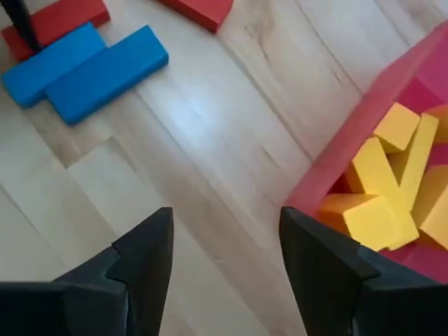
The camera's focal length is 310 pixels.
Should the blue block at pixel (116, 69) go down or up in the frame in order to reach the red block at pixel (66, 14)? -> up
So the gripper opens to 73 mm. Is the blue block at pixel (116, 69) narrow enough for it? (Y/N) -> Y
